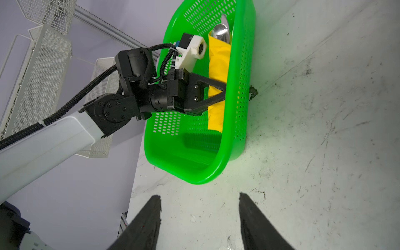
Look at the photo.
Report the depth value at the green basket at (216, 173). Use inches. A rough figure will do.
Roughly 7 inches
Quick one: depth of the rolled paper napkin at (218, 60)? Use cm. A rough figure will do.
Roughly 25 centimetres
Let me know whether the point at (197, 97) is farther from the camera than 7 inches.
Yes
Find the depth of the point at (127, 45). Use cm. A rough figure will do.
Roughly 66 centimetres
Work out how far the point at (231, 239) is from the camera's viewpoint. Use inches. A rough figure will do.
Roughly 9 inches
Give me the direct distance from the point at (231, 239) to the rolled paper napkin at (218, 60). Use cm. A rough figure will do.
Roughly 29 centimetres
